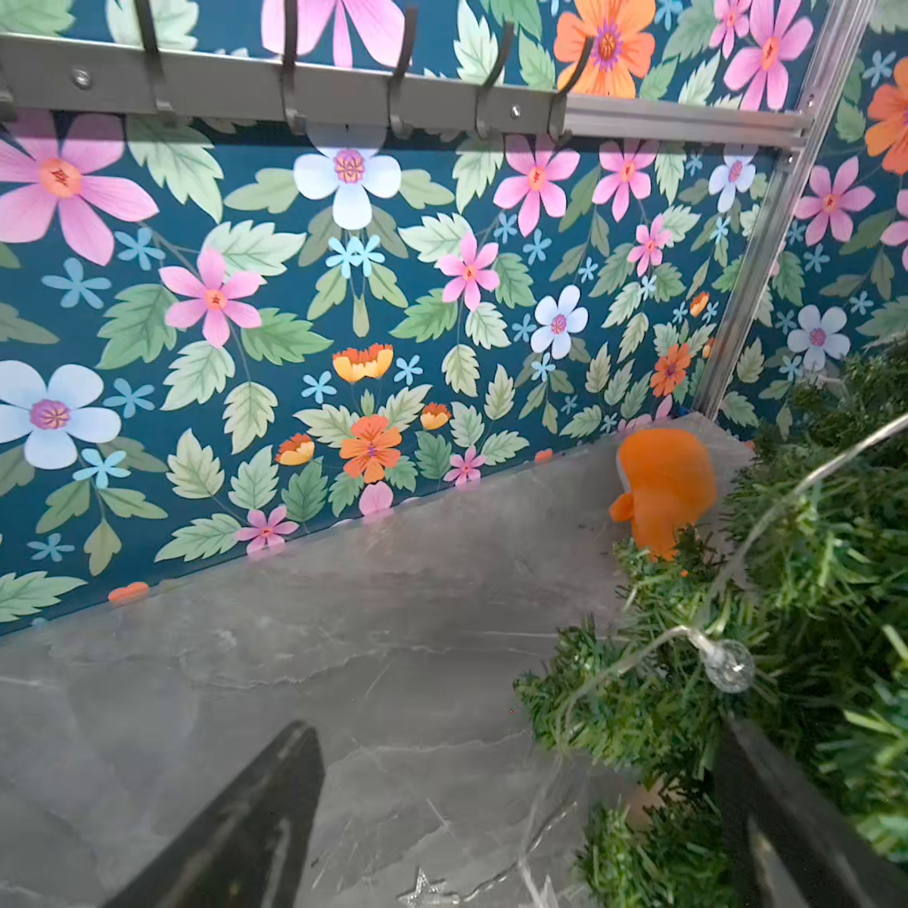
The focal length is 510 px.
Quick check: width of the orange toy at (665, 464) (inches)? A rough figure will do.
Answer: Roughly 5 in.
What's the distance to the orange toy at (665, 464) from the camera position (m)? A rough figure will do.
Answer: I'd estimate 0.61 m.
